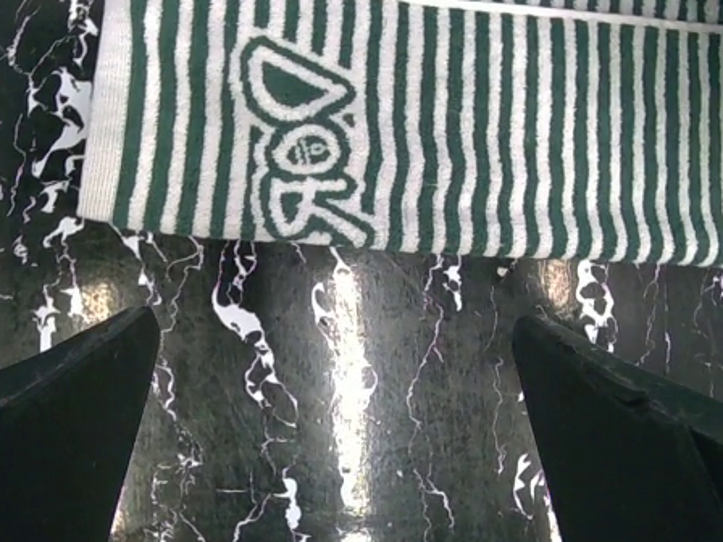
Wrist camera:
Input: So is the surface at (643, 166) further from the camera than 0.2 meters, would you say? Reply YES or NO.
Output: YES.
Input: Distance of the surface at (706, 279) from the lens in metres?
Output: 0.41
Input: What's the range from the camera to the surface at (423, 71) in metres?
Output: 0.36
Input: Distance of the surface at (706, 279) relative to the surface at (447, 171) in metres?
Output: 0.19
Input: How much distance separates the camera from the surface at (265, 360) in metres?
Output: 0.35
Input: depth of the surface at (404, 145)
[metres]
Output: 0.36
